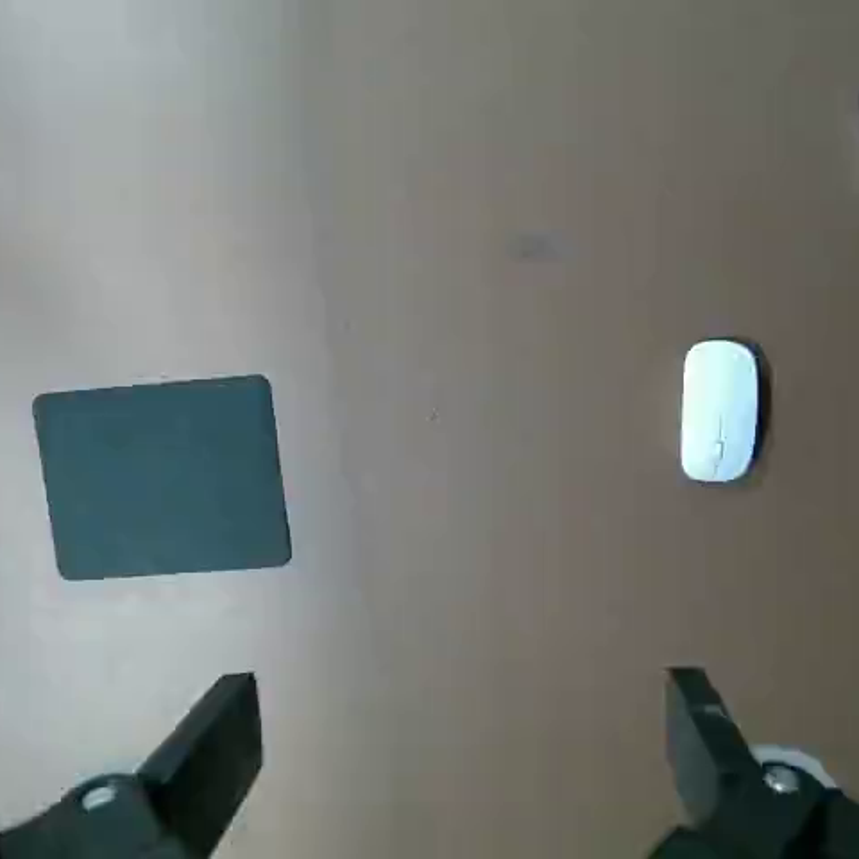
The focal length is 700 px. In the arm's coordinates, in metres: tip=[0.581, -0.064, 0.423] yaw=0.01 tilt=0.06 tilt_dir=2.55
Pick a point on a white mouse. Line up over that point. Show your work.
White mouse: pixel (722, 367)
Where the gripper would land: (521, 455)
Offset right in the image ≈ 0.158 m
Offset up in the image ≈ 0.069 m
Image right, in the arm's axes = (cos(yaw), sin(yaw)) = (cos(0.01), sin(0.01)) = (1.000, 0.010)
Image up, in the arm's axes = (-sin(yaw), cos(yaw)) = (-0.010, 1.000)
Move = offset right × image right + offset up × image up = 0.158 × (1.000, 0.010) + 0.069 × (-0.010, 1.000) = (0.157, 0.071) m
Target = tip + move = (0.581, -0.064) + (0.157, 0.071) = (0.738, 0.007) m
Distance to move = √(0.157² + 0.071²) = 0.172 m
Lined up to begin with (within 0.02 m)? 0.172 ≥ 0.02, so no
